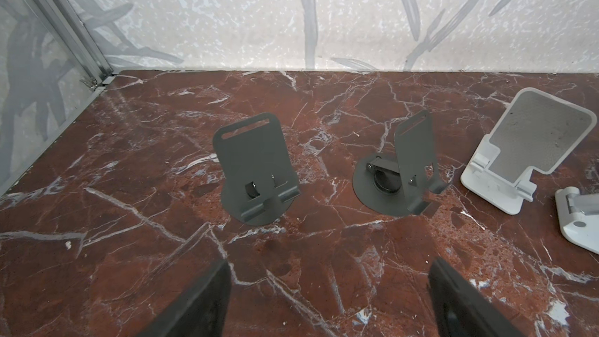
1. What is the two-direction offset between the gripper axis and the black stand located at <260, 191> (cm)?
left 6.5 centimeters, down 5.3 centimeters
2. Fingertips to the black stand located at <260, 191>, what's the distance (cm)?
14.1 centimeters
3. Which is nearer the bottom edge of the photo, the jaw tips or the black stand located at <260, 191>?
the jaw tips
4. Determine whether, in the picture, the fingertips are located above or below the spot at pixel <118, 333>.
above
